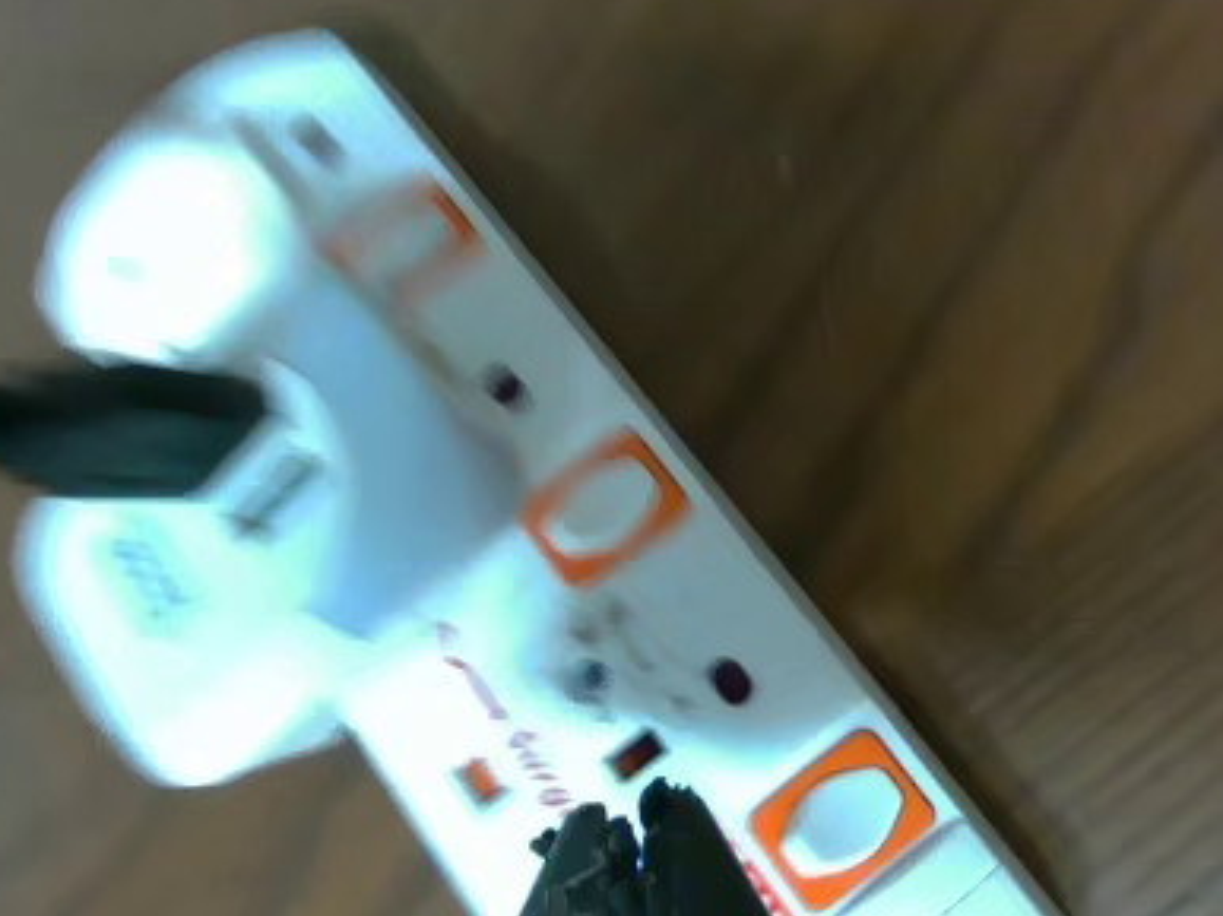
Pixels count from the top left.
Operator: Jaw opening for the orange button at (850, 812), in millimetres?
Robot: Roughly 21 mm
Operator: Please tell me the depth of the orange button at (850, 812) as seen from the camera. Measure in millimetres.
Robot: Roughly 134 mm
